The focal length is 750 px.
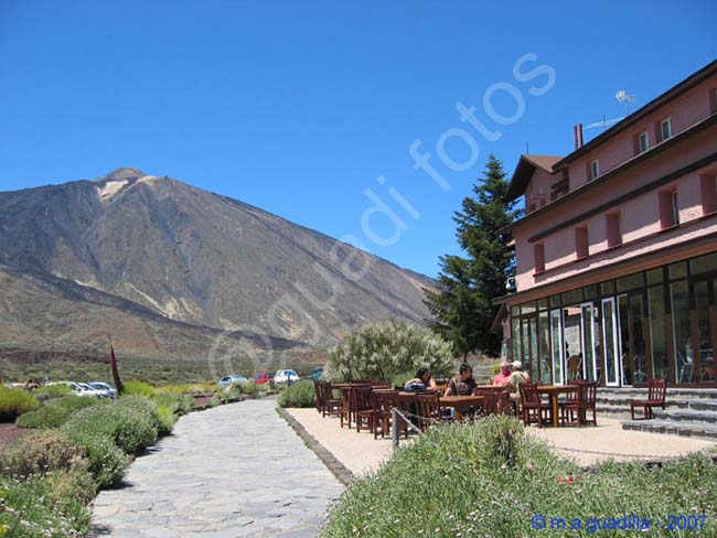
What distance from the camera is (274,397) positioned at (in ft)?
125

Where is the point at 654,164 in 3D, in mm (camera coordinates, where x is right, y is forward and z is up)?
(7590, 19328, 2671)

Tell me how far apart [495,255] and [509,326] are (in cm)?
852

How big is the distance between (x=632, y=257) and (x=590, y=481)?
14768mm

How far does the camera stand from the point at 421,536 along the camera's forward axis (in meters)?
4.43

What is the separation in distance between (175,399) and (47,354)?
5362 centimetres

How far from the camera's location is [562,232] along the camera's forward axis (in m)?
25.0

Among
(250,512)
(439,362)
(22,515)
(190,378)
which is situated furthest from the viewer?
(190,378)

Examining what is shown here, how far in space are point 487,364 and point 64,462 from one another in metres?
40.5

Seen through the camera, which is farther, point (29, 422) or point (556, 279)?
point (556, 279)

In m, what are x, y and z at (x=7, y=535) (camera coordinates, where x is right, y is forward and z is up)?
(-2.18, 4.68, -1.65)

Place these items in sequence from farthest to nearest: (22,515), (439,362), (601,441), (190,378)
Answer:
1. (190,378)
2. (439,362)
3. (601,441)
4. (22,515)

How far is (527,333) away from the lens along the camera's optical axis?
1030 inches

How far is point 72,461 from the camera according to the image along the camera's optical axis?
8.43 metres

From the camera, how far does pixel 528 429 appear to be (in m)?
13.6

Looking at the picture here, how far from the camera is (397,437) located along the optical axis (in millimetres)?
10195

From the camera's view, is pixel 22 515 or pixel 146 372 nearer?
pixel 22 515

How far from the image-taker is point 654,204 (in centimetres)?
1928

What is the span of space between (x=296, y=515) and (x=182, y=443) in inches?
322

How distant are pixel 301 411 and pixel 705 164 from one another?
1349cm

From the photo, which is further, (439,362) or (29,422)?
(439,362)

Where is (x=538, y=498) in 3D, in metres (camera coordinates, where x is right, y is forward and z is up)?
(1.09, 4.56, -1.39)

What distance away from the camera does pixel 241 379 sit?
46594 millimetres
